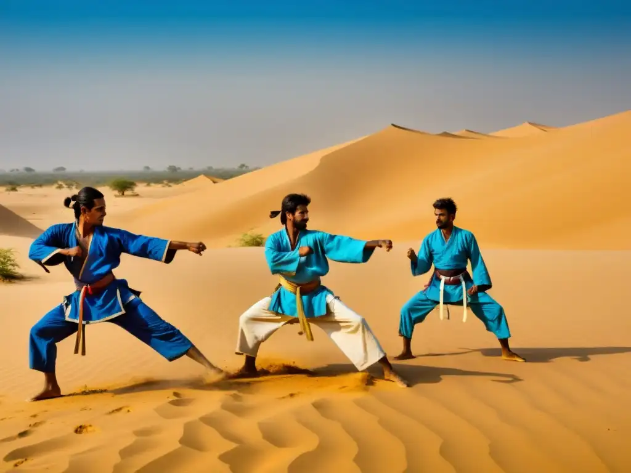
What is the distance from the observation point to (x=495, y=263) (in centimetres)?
1320

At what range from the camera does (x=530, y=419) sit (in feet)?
14.9

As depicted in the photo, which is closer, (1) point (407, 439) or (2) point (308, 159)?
(1) point (407, 439)

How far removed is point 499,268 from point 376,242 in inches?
298

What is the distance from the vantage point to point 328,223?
32.2 m

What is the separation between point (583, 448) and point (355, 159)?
36.4 meters

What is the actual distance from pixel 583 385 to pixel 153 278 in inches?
315

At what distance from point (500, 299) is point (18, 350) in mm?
6505

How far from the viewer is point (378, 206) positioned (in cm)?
3419

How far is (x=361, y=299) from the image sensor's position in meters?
10.5

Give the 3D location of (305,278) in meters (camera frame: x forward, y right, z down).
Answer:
(5.67, -0.08, 0.34)

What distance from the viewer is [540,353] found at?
6.74 meters

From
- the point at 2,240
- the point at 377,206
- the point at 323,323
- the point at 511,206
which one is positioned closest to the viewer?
the point at 323,323

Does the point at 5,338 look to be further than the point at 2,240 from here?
No

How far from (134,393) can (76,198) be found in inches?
63.4

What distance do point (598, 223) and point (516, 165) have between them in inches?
395

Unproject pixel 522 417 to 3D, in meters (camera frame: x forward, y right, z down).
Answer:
(4.58, 1.37, 1.20)

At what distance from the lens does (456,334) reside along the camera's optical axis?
8.11m

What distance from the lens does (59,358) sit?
7070 millimetres

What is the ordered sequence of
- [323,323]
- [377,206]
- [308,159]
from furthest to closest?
[308,159], [377,206], [323,323]

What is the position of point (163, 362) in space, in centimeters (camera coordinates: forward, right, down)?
(692, -151, 125)

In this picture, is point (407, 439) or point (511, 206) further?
point (511, 206)

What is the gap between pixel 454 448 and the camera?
4027mm
